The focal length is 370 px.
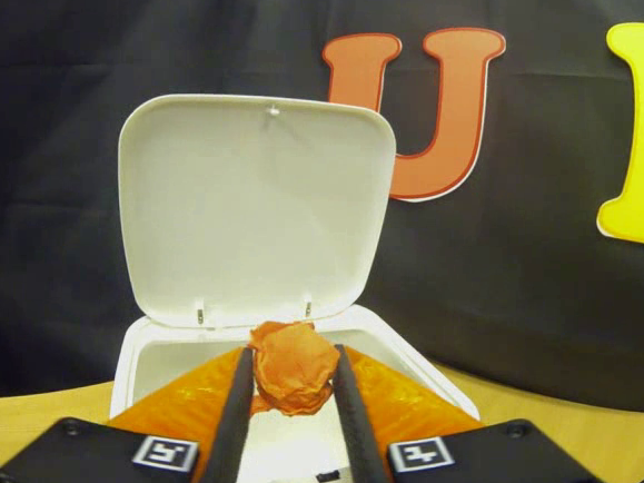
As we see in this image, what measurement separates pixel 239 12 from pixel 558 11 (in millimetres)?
740

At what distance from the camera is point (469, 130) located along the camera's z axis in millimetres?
460

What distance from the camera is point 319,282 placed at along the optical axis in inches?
11.79

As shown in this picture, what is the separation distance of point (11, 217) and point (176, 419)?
779 millimetres

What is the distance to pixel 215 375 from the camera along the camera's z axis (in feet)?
0.412

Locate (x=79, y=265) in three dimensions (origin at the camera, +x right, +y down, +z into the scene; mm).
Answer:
(-545, 82, 672)

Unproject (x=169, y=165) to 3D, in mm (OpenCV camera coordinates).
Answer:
(-97, -53, 205)

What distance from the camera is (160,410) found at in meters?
0.093

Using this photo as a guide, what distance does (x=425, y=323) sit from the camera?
0.569 meters

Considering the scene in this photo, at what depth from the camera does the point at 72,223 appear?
64.5 cm

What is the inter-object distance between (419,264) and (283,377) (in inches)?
17.88

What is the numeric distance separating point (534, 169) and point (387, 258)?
11.45 inches

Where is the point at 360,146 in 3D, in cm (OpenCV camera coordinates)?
(2.9, -7.8, 24.8)

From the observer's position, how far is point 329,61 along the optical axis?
23.79 inches

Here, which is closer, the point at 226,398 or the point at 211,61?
the point at 226,398

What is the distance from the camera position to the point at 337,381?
0.133m

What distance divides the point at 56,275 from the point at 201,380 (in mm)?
759

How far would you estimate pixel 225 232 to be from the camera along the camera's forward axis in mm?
246

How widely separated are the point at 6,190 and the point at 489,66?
94.5 cm

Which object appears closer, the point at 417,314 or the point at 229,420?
the point at 229,420

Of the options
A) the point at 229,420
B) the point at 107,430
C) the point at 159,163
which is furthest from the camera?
the point at 159,163

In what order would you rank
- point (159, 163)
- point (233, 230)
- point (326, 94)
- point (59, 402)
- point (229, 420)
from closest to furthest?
point (229, 420), point (159, 163), point (233, 230), point (59, 402), point (326, 94)

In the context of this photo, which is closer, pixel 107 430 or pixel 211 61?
pixel 107 430
